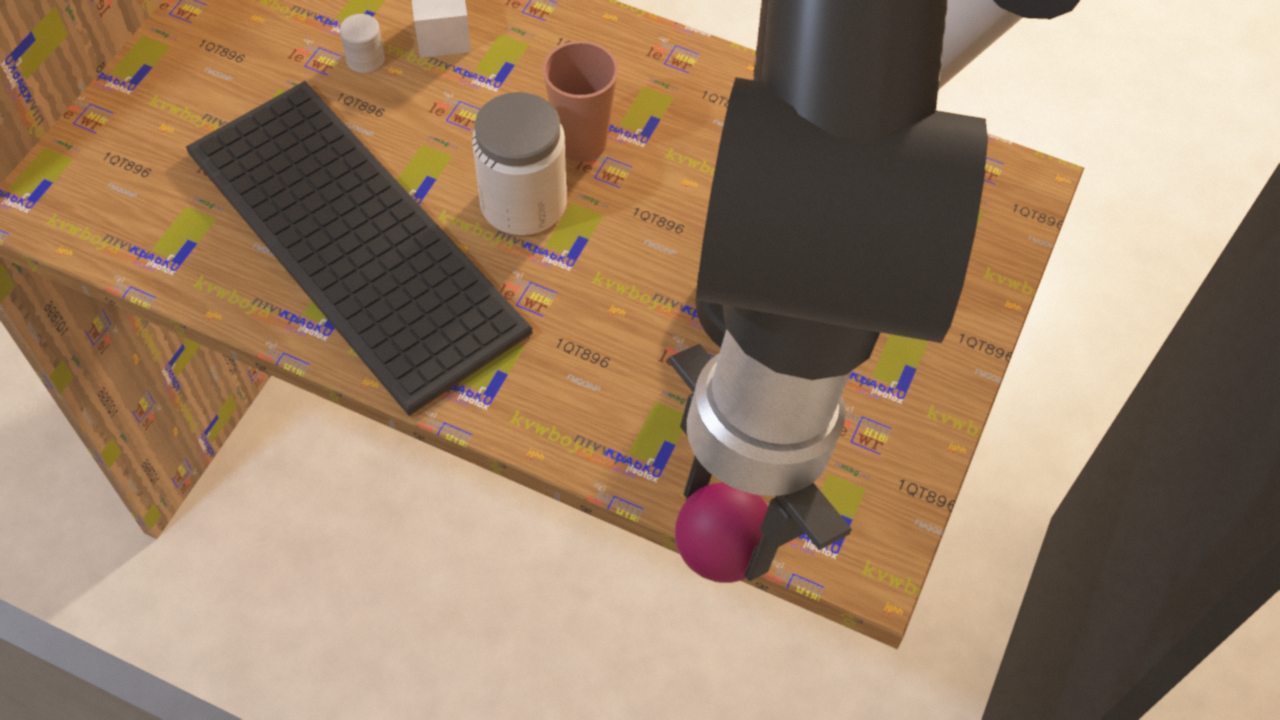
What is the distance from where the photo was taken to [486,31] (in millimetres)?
1418

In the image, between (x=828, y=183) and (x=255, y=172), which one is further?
(x=255, y=172)

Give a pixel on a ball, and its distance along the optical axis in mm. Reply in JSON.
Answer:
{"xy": [719, 531], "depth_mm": 778}

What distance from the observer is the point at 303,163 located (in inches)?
51.43

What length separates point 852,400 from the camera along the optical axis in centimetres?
121.0

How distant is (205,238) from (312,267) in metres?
0.11

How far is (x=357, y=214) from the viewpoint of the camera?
4.193ft

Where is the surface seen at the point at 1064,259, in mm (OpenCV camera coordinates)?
(629, -149, 2114)

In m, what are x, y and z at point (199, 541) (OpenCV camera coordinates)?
(-0.573, 0.236, 1.854)

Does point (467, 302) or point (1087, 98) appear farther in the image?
point (1087, 98)

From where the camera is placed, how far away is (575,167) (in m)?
1.33

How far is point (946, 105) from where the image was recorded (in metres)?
2.26

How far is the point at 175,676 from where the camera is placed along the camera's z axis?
1761 mm

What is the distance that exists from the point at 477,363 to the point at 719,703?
2.404 ft

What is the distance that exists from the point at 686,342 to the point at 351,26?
0.45 meters

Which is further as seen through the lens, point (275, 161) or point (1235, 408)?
point (275, 161)

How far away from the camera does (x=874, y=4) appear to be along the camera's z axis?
0.56 meters

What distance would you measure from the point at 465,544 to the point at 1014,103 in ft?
3.69

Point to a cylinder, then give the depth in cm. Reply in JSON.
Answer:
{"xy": [362, 43], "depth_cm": 135.1}
